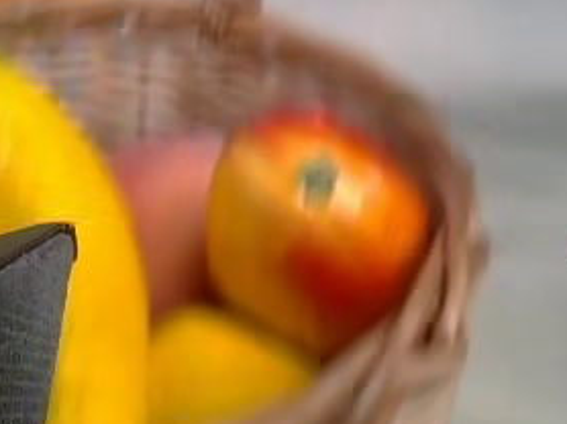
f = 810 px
Q1. Of the two, the surface at (19, 41) and the surface at (229, 249), which is closest to the camera?
A1. The surface at (229, 249).

Q2. Of the two, the surface at (109, 174) and the surface at (123, 312), which is closest to the camera?
A2. The surface at (123, 312).

Q3. Estimate the distance from the camera to the surface at (215, 268).
A3. Roughly 21.8 cm.

Q4. Is the surface at (276, 290) at less than 28 cm from the camera? Return a boolean.
A4. True

